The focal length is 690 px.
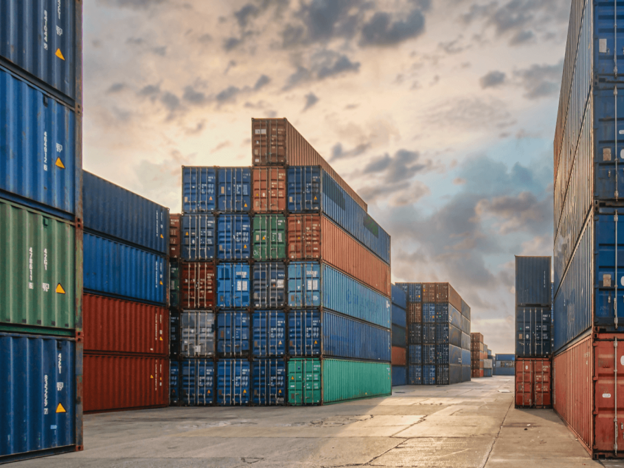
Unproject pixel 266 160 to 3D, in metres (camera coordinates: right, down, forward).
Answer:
(-2.39, -3.89, 36.46)

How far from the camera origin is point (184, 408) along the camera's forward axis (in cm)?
3414

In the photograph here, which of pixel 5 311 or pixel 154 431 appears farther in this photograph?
pixel 154 431

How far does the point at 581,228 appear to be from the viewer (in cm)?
1900

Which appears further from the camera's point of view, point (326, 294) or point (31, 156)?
point (326, 294)

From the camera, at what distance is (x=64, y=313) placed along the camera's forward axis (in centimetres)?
1639

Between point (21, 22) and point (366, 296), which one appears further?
point (366, 296)

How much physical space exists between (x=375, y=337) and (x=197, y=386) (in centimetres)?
1632

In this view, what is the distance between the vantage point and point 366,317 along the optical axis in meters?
46.0

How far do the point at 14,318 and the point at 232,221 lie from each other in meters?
21.7

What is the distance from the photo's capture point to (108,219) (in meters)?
30.4

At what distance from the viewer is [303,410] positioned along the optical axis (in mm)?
31530

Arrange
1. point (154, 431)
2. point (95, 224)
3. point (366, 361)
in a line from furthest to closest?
point (366, 361), point (95, 224), point (154, 431)

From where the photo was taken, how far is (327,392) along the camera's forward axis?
120 feet

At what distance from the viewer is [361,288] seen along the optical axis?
4475 centimetres

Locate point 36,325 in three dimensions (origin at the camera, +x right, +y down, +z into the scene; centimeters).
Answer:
(-612, 204, 1530)

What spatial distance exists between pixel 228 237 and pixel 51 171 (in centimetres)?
2003

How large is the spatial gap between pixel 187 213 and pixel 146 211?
10.4ft

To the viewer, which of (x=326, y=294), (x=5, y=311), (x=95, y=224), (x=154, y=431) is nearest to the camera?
(x=5, y=311)

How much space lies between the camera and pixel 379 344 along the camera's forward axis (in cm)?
4969

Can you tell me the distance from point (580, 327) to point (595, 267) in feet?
10.4

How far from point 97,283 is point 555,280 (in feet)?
69.2

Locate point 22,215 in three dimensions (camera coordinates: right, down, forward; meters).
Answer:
(-6.35, -0.41, 15.07)
